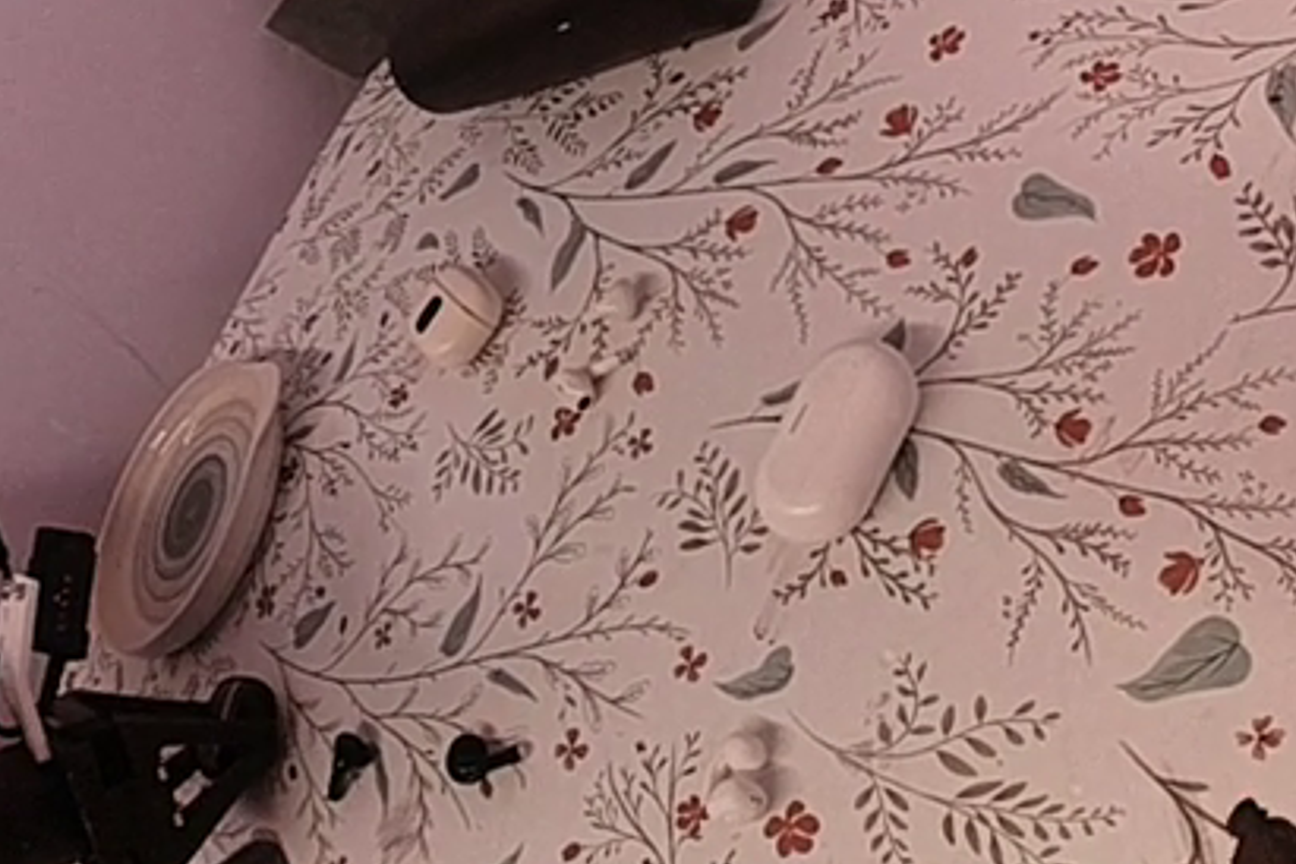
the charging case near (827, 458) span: 2.5 inches
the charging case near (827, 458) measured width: 1.4 inches
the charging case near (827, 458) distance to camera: 12.5 inches
